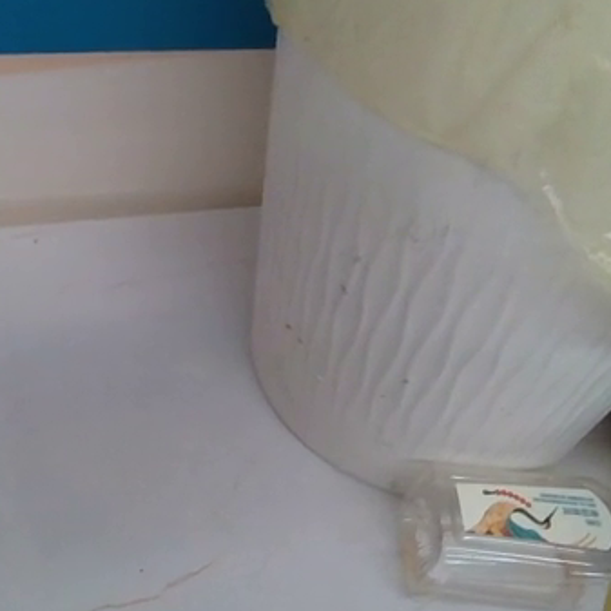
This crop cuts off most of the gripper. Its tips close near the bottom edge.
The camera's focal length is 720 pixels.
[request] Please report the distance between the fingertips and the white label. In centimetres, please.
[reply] 28.3 centimetres.
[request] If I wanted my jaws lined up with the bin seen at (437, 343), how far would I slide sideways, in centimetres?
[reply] 8.0 centimetres to the right.
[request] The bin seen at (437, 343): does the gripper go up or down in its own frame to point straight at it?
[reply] Down.
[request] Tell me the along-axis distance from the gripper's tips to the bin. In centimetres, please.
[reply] 19.5 centimetres.
